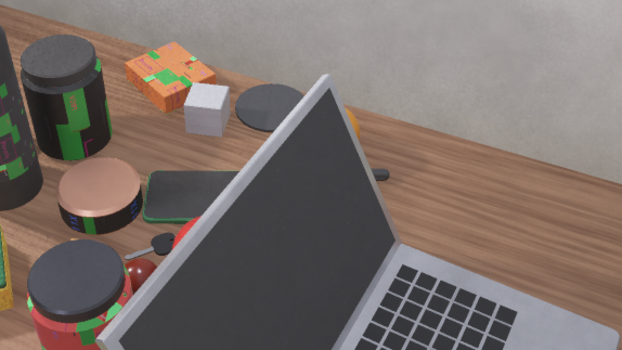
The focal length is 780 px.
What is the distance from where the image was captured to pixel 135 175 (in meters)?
0.793

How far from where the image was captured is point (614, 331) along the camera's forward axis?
71.0 cm

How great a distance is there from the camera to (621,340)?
28.26 inches

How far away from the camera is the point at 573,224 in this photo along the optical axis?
81.8cm

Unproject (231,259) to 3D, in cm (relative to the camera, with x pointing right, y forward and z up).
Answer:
(-5.8, 57.1, -6.2)

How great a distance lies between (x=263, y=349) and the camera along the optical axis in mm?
599

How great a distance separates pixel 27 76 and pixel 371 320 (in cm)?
42.0

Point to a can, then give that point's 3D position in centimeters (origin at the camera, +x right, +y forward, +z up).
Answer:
(100, 196), at (-21.0, 76.7, -2.2)

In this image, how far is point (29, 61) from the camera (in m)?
0.786

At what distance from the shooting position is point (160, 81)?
918mm

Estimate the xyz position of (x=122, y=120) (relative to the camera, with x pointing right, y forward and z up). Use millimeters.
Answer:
(-221, 905, 64)

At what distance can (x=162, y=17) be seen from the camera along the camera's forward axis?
4.461 ft

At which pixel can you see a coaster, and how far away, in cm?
[267,105], 93.0 cm

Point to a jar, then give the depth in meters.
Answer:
(66, 96), 0.786 meters
